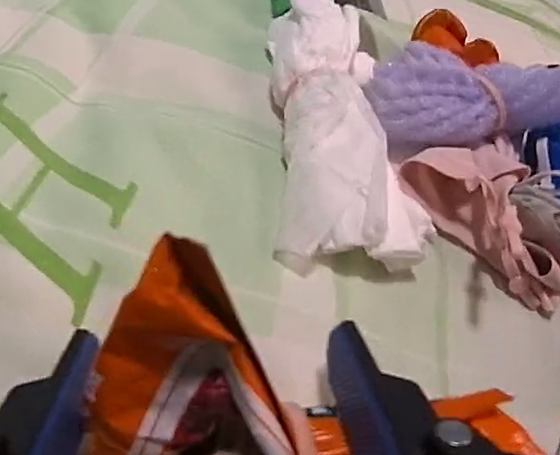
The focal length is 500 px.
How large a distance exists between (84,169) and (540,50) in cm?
37.2

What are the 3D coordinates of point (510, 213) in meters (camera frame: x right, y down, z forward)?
(0.096, -0.005, 0.190)

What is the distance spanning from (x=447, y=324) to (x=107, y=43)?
19.9cm

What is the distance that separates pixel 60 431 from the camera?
80 mm

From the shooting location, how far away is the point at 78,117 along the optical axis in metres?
0.18

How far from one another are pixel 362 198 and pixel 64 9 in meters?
0.19

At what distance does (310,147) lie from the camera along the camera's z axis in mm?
178

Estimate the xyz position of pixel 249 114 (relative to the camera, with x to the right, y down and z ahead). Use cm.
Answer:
(-1.3, -4.9, 21.2)

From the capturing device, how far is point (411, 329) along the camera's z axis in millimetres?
164

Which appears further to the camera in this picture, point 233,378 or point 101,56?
point 101,56

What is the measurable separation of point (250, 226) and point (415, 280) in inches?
2.54

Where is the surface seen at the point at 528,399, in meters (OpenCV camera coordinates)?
(0.095, 0.064, 0.162)

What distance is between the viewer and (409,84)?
0.21m

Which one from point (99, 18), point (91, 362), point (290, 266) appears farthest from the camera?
point (99, 18)

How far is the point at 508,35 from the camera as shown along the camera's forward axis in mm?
356

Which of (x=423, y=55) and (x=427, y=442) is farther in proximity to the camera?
(x=423, y=55)

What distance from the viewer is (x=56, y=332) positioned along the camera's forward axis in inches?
5.03

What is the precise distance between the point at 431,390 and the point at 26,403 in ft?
0.40

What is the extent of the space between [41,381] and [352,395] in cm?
6.5

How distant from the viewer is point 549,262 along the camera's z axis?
18.5cm

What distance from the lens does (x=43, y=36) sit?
0.21m

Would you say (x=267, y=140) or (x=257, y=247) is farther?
(x=267, y=140)

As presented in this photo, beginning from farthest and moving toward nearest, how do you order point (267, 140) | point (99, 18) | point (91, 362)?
point (99, 18), point (267, 140), point (91, 362)
